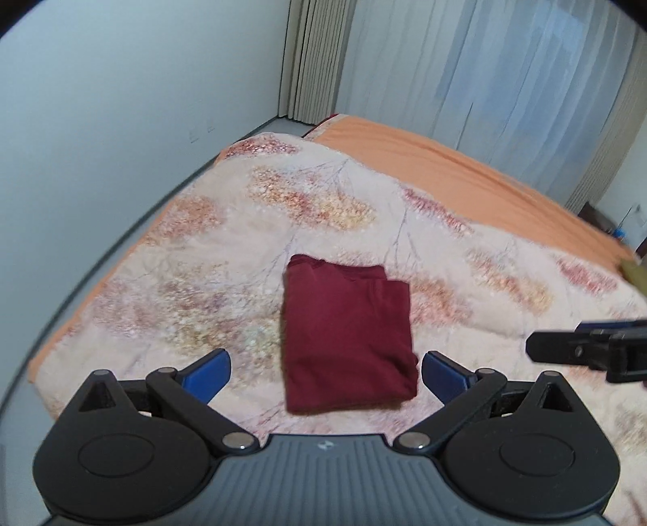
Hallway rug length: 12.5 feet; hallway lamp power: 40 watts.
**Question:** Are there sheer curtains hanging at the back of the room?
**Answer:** Yes, sheer curtains hang at the back of the room.

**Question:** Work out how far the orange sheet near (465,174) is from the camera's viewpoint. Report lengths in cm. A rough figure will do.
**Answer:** 119 cm.

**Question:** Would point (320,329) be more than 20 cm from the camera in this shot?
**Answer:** Yes.

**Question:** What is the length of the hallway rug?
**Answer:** The hallway rug is 12.5 feet long.

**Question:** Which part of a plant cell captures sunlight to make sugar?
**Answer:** The chloroplast.

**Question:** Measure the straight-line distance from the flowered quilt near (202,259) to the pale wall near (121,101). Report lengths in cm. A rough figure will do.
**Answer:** 106 cm.

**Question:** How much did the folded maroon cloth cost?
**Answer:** Can't tell its price from a photo.

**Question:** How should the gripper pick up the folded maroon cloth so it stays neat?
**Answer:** Pinch all the layers together and lift slowly.

